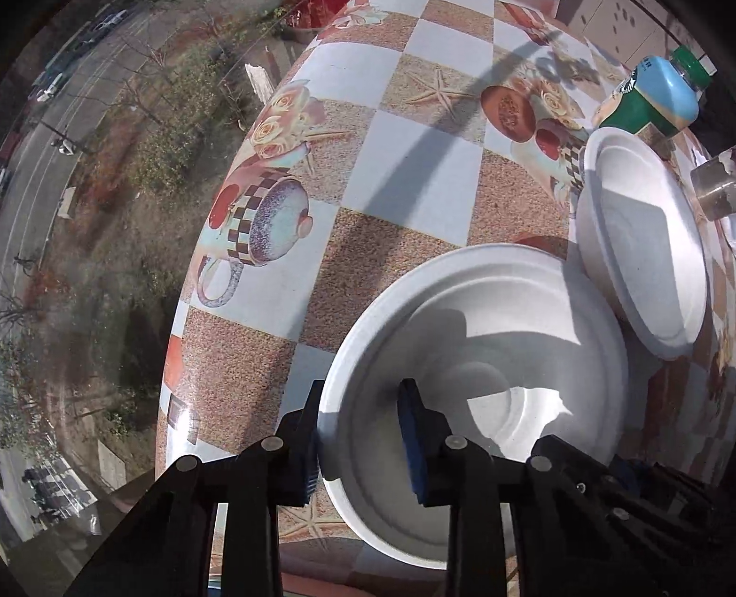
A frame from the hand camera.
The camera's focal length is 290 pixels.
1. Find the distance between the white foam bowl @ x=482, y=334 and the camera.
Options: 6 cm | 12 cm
12 cm
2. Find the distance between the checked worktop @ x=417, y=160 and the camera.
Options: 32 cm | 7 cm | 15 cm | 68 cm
15 cm
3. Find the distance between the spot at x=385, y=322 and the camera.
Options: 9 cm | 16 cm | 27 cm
9 cm
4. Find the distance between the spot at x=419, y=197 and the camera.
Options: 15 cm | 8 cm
15 cm
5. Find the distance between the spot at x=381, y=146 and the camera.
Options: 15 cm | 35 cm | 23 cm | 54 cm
15 cm
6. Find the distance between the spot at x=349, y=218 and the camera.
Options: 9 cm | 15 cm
15 cm
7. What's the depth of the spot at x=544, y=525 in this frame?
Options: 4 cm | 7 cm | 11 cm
4 cm
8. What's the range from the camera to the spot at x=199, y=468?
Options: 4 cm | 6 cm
6 cm
